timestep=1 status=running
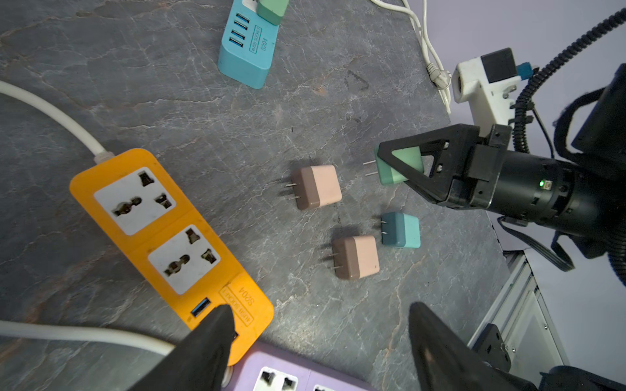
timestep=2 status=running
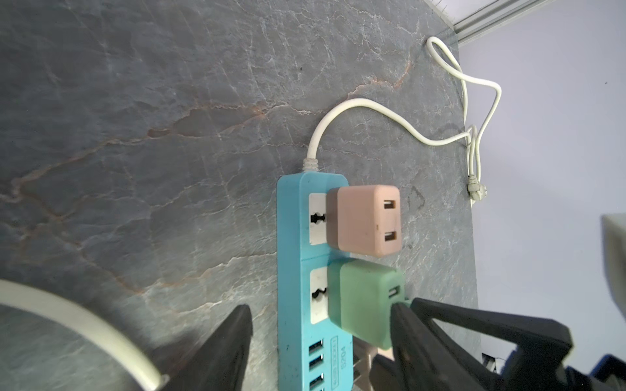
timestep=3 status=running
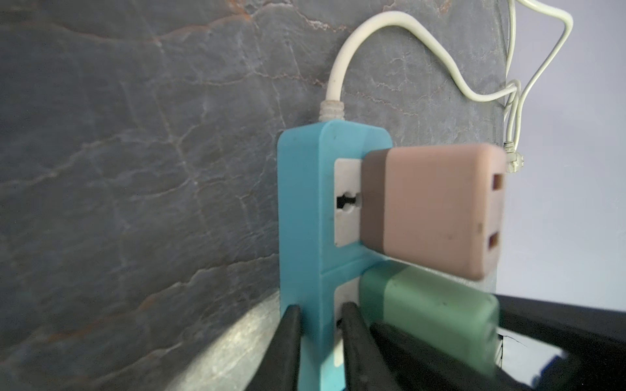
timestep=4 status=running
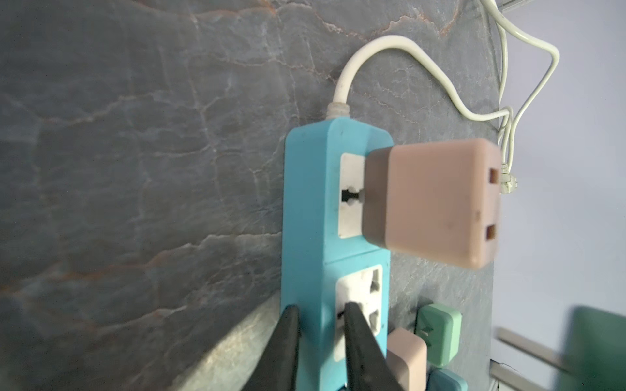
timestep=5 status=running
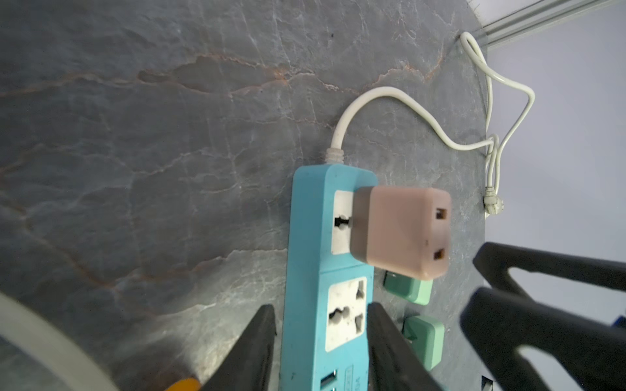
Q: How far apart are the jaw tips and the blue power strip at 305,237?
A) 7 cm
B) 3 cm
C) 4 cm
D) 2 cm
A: C)
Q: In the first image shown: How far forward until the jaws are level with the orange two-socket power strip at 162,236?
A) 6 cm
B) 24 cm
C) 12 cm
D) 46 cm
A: A)
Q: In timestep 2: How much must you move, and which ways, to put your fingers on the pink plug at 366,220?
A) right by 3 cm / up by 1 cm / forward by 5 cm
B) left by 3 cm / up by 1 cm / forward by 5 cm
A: A)
